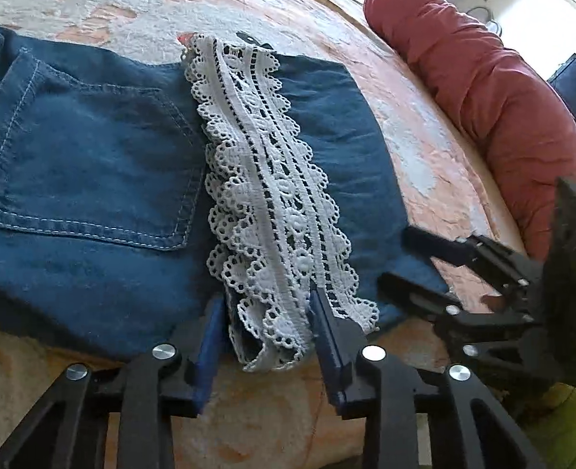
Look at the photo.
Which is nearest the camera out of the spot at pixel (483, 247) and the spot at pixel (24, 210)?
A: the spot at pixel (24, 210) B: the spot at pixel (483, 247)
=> A
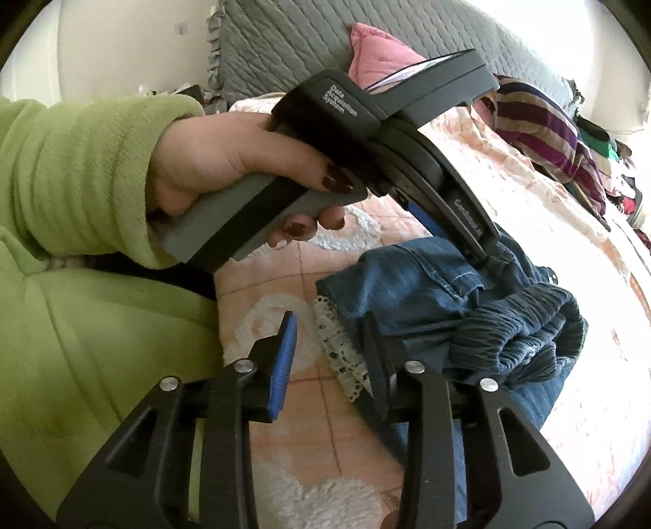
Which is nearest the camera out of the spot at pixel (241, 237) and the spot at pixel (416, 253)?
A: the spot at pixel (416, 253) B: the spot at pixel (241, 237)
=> B
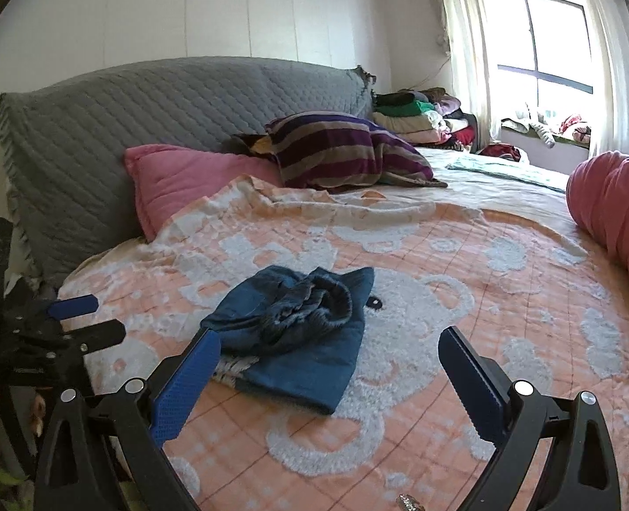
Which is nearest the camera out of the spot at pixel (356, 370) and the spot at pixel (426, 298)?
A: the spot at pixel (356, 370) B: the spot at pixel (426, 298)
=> A
